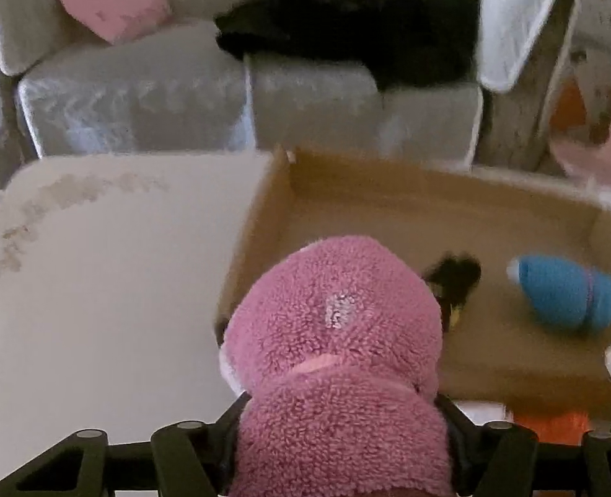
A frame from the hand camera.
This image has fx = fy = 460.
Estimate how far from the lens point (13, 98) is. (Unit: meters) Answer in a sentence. The camera is separated from point (13, 98) by 0.997 m.
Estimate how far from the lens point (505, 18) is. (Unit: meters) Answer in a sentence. The camera is separated from point (505, 18) by 0.983 m.
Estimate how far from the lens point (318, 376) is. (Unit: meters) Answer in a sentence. The camera is separated from point (318, 376) by 0.113 m.
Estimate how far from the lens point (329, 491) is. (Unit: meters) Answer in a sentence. The camera is separated from point (329, 491) by 0.087 m.
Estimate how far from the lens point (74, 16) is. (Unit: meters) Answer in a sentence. The camera is separated from point (74, 16) by 1.102 m.
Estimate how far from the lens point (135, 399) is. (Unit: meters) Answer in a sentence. The camera is separated from point (135, 399) by 0.257 m.
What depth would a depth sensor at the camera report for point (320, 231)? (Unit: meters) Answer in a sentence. Point (320, 231) has a depth from the camera of 0.395 m.
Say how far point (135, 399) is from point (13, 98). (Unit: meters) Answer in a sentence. Measured in 3D, the distance from point (135, 399) to point (13, 98) is 1.112 m.
